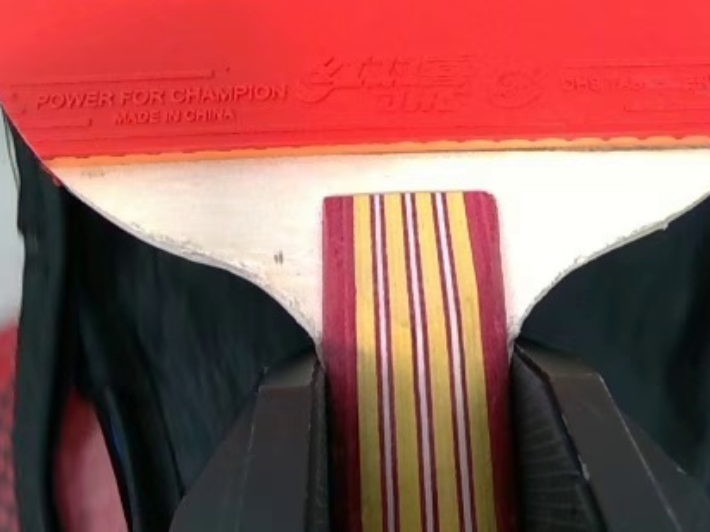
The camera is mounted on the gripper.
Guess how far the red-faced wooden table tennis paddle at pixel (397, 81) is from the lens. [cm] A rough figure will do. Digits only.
11
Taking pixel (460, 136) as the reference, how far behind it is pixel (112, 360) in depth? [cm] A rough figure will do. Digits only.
4
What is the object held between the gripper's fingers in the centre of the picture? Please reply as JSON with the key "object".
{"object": "table tennis paddle"}
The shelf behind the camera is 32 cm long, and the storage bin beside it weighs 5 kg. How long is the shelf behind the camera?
The shelf behind the camera is 32 cm long.
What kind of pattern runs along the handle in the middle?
The handle has lengthwise stripes in yellow, dark red and white.
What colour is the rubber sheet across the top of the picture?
The rubber sheet is bright red.
